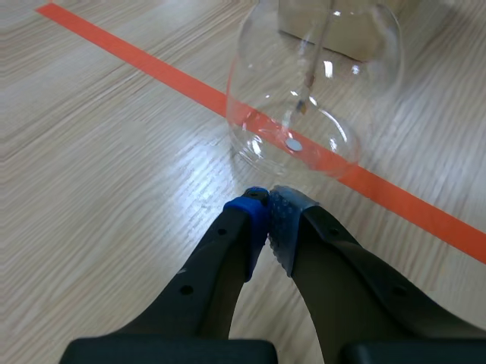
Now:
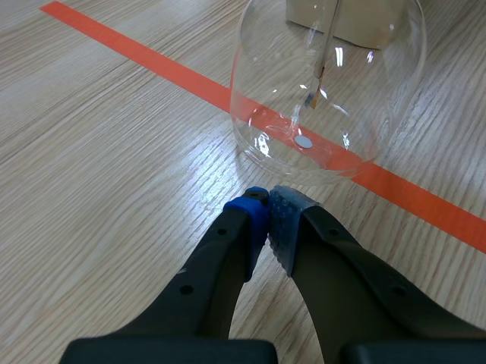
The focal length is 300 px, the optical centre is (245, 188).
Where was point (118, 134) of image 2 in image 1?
[118, 135]
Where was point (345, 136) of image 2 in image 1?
[332, 140]
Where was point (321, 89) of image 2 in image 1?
[311, 97]
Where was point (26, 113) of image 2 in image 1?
[26, 113]
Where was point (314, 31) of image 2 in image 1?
[305, 42]
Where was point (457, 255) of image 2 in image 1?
[432, 249]
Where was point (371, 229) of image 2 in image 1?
[356, 226]
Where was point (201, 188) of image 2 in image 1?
[198, 187]
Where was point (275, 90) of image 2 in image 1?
[267, 96]
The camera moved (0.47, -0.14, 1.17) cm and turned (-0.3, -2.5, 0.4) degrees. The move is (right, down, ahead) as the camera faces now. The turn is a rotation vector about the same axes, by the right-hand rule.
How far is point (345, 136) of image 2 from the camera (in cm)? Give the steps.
Match in image 1: (332, 140)
Lens distortion: small
With the camera's turn undone = (332, 140) rotated by (0.3, 2.5, -0.4) degrees = (346, 137)
Disparity in x = 346 - 345 = 1 px, too small to triangulate
Depth ~ 19.7 cm
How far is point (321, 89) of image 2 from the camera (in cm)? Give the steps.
Match in image 1: (311, 97)
Lens distortion: small
With the camera's turn undone = (311, 97) rotated by (0.3, 2.5, -0.4) degrees = (324, 94)
Disparity in y = 94 - 89 = 5 px, too small to triangulate
Depth ~ 22.1 cm
